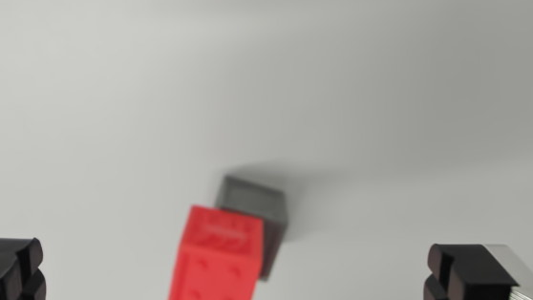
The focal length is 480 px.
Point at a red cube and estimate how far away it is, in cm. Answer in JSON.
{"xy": [219, 263], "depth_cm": 30.9}
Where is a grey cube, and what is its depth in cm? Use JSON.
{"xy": [240, 196], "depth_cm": 37.8}
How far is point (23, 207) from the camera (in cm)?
41.6
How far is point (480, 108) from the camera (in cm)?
38.0
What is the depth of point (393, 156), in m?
0.394
